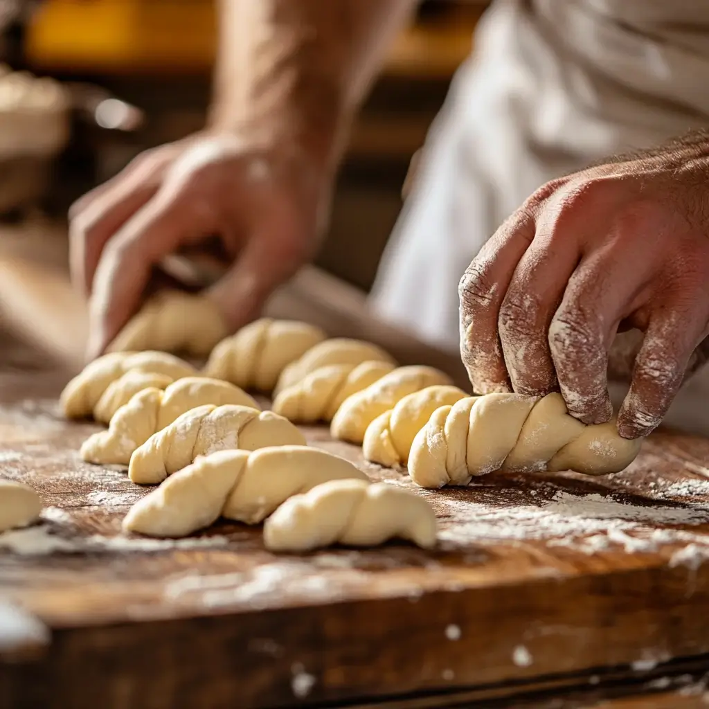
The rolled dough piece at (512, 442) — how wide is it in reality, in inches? ~1.3 inches
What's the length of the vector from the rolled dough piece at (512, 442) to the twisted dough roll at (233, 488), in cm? ~13.2 centimeters
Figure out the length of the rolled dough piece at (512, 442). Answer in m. ~0.100 meters
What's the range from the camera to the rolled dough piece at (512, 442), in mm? ~682 millimeters
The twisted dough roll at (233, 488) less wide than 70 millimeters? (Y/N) Y
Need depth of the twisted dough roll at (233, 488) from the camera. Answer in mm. ~628 millimeters
